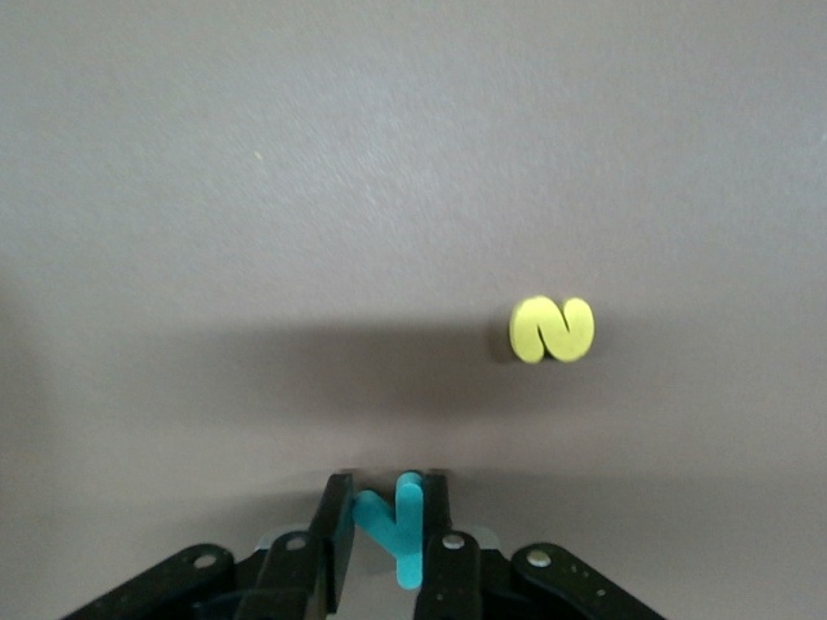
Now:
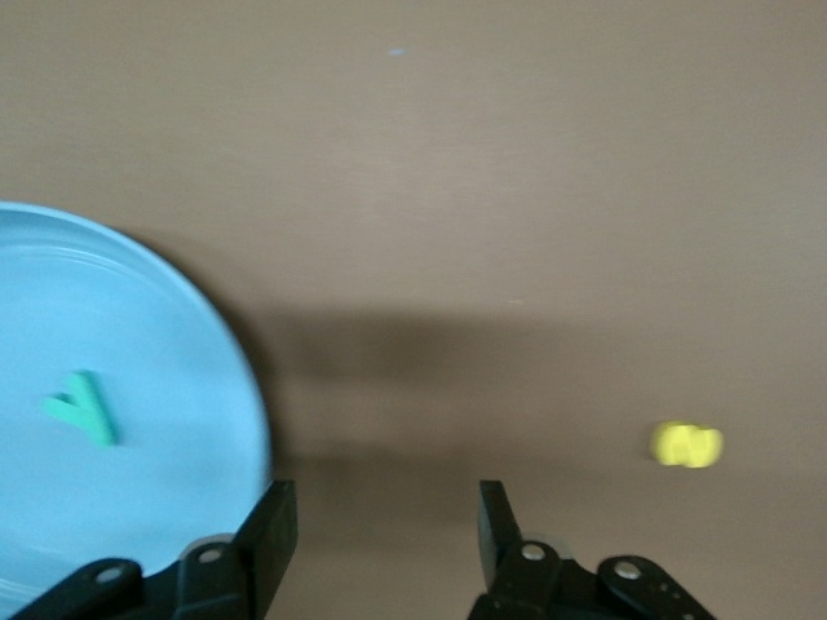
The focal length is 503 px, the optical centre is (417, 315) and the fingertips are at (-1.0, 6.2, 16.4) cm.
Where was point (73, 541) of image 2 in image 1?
out of view
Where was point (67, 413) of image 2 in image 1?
out of view
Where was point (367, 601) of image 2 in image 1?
out of view
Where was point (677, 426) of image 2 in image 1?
[532, 299]
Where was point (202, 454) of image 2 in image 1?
out of view
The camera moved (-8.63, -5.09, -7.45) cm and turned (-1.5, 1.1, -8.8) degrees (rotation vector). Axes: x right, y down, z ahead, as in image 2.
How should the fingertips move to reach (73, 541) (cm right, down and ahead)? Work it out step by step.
Same point in image 1: out of view, so can't triangulate
Depth ≈ 22.6 cm
Right of the camera ≈ -15.7 cm
Down from the camera ≈ 10.3 cm
Offset = (right, down, depth) − fingertips = (-15.7, 10.3, 22.6) − (-1.0, 6.2, 16.4) = (-14.7, 4.1, 6.2) cm
Between the fingers? no
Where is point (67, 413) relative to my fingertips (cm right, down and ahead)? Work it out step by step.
Same point in image 1: out of view, so can't triangulate
Depth ≈ 21.9 cm
Right of the camera ≈ -15.4 cm
Down from the camera ≈ 4.3 cm
Offset = (right, down, depth) − fingertips = (-15.4, 4.3, 21.9) − (-1.0, 6.2, 16.4) = (-14.4, -1.9, 5.5) cm
Between the fingers? no
